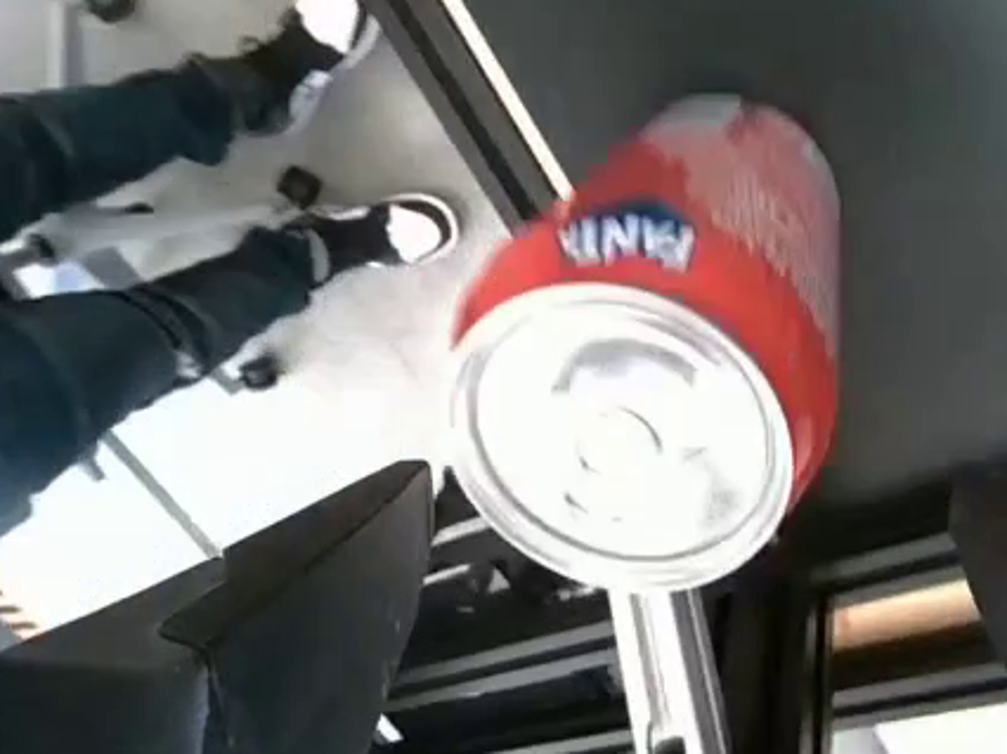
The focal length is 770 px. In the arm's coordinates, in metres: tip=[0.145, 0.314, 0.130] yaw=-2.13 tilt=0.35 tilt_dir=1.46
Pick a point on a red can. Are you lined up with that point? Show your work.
Red can: pixel (665, 341)
Where the gripper would land: (700, 485)
Gap right in the image ≈ -0.007 m
Gap up in the image ≈ 0.022 m
Image right, in the arm's axes = (cos(yaw), sin(yaw)) = (cos(-2.13), sin(-2.13)) = (-0.531, -0.848)
Image up, in the arm's axes = (-sin(yaw), cos(yaw)) = (0.848, -0.531)
Move = gap right × image right + gap up × image up = -0.007 × (-0.531, -0.848) + 0.022 × (0.848, -0.531) = (0.022, -0.006) m
Target = tip + move = (0.145, 0.314) + (0.022, -0.006) = (0.167, 0.308) m
Length of the move = √(0.022² + (-0.006)²) = 0.023 m
Lined up (within 0.02 m)? 0.023 ≥ 0.02, so no
